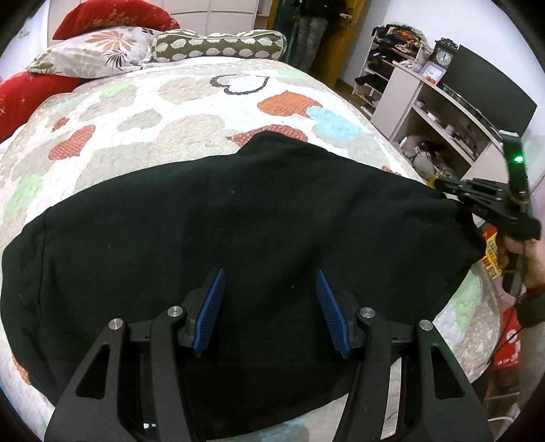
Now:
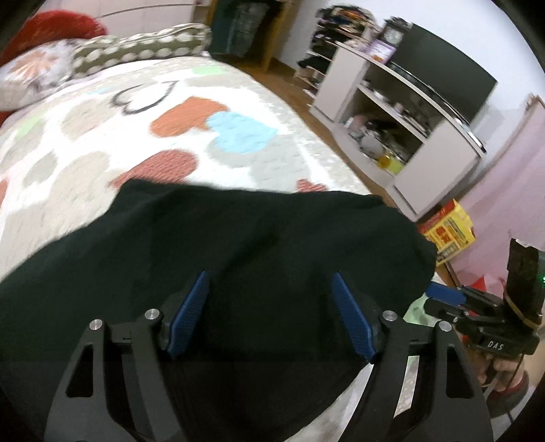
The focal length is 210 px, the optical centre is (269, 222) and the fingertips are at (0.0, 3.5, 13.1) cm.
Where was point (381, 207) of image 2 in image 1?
[443, 199]
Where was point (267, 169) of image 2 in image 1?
[359, 154]
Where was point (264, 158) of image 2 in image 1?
[355, 146]
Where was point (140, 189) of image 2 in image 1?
[275, 138]
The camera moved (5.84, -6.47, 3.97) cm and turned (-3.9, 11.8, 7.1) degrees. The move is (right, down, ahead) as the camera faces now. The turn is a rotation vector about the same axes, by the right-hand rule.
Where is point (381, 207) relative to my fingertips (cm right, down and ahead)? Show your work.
In image 1: (443, 199)
Lens distortion: too large to triangulate
Depth ~ 22.9 cm
Right of the camera ~ 13.5 cm
Down from the camera ~ -1.8 cm
From the fingertips = (right, down, depth) - fingertips = (13.5, -1.8, 22.9) - (0.0, 3.5, 13.1) = (13.5, -5.3, 9.8) cm
Is that point where the fingertips would close? no
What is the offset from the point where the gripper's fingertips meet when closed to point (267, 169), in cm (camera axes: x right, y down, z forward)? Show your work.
In image 1: (359, 154)
Lens distortion: too large to triangulate
Depth ~ 23.6 cm
Right of the camera = (x - centre x) * depth / focal length = (267 - 269) * 23.6 / 210 = -0.2 cm
Down from the camera = (y - centre y) * depth / focal length = (169 - 222) * 23.6 / 210 = -6.0 cm
From the fingertips = (right, down, depth) - fingertips = (-0.2, -6.0, 23.6) - (0.0, 3.5, 13.1) = (-0.2, -9.5, 10.5) cm
Is that point where the fingertips would close? no
